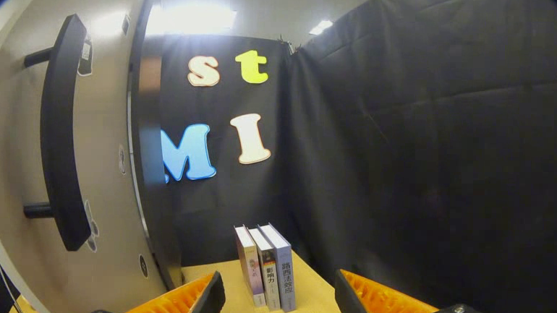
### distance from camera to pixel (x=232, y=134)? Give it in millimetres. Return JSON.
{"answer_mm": 1097}

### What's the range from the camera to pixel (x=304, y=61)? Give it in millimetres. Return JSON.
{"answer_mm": 1216}

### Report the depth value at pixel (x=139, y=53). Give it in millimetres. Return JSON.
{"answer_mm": 338}

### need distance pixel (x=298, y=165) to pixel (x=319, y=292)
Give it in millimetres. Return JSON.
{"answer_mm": 667}

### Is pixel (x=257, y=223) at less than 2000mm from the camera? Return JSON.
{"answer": true}

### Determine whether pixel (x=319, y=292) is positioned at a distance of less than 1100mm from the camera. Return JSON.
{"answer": true}

